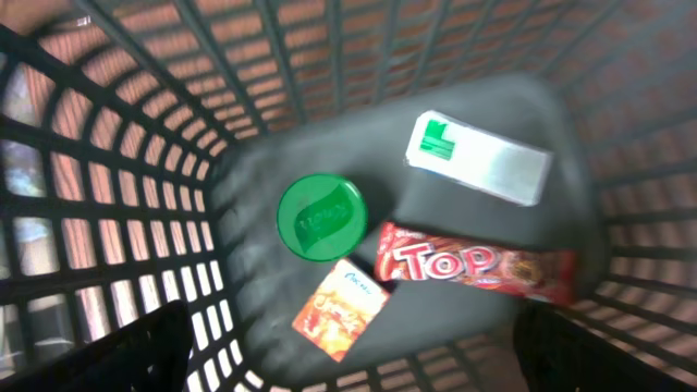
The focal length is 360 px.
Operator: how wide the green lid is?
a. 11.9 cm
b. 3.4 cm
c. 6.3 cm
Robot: c
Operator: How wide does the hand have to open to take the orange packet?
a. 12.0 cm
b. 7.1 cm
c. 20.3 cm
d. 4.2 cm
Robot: b
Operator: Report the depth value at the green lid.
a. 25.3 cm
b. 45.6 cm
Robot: a
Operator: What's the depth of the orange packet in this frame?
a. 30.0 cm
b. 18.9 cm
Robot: a
